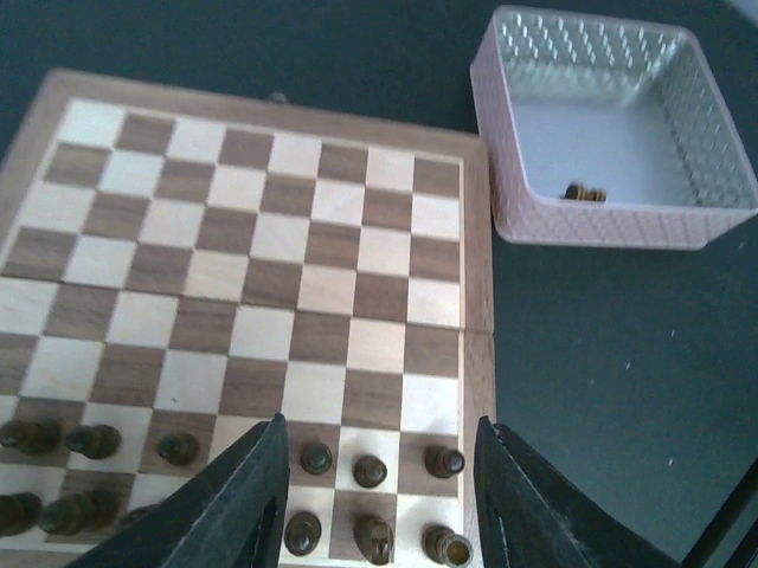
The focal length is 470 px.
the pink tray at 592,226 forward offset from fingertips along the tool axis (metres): 0.223
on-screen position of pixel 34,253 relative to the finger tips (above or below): above
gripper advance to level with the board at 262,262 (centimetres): 16.9
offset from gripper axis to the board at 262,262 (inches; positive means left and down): (2.8, 1.1)
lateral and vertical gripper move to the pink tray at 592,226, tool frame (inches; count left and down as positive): (-5.4, 1.0)
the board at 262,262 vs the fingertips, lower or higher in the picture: higher
